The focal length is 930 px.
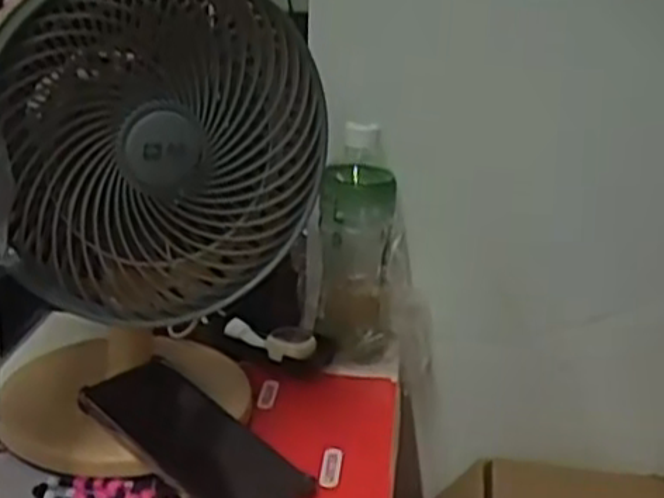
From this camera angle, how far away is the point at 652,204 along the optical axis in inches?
26.82

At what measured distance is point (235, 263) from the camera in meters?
0.603

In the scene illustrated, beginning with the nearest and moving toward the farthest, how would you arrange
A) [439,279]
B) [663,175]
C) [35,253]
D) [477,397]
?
[35,253] < [663,175] < [439,279] < [477,397]

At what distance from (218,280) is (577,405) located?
0.461 meters

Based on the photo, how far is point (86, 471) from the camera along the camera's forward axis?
2.028 feet

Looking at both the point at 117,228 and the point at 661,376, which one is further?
the point at 661,376

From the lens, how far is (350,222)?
2.447ft

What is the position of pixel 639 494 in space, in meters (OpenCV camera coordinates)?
(0.279, 0.223, 0.847)

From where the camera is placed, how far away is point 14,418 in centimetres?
64.6

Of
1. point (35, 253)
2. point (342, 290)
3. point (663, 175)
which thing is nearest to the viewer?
point (35, 253)

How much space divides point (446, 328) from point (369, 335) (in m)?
0.126

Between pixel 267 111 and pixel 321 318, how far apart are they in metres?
0.222

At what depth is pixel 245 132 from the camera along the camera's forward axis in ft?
2.133

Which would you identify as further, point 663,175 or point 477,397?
point 477,397

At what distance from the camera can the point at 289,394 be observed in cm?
75.1

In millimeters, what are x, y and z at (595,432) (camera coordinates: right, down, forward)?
(262, 182, 926)

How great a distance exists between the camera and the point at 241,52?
1.845ft

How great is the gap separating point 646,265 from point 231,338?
0.347 meters

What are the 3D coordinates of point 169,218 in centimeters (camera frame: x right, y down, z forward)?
(-9.9, -1.9, 56.4)

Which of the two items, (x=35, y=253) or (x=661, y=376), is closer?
(x=35, y=253)

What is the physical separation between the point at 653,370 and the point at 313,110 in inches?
18.09

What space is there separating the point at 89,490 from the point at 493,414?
0.471 m

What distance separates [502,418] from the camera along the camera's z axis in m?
0.947
